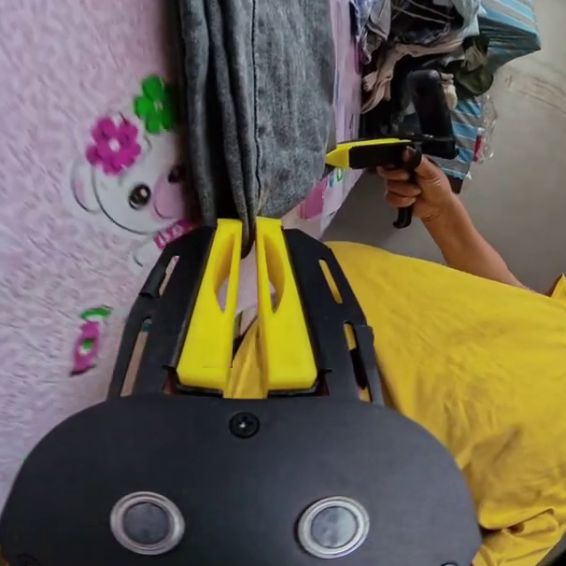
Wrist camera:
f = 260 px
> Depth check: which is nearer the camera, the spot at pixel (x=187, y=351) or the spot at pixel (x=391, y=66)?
the spot at pixel (x=187, y=351)
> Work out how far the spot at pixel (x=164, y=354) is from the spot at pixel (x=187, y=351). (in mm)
6 mm
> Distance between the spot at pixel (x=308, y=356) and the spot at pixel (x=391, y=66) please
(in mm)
987 mm
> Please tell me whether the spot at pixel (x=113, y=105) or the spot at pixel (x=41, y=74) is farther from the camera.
the spot at pixel (x=113, y=105)
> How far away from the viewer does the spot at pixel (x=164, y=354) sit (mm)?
68 mm
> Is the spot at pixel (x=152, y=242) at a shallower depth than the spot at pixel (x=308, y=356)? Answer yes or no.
no
